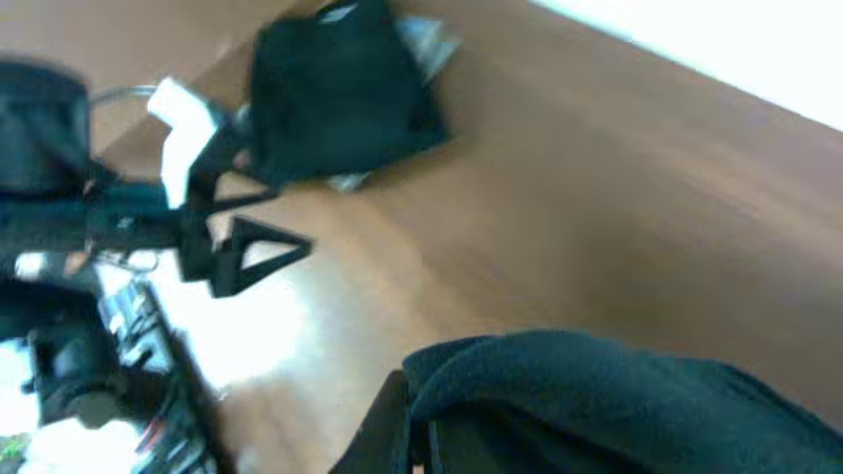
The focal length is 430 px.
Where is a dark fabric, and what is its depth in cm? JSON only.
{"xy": [347, 117], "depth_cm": 55.7}
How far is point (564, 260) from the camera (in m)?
0.476
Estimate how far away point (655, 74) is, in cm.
55.9
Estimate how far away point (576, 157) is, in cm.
53.5
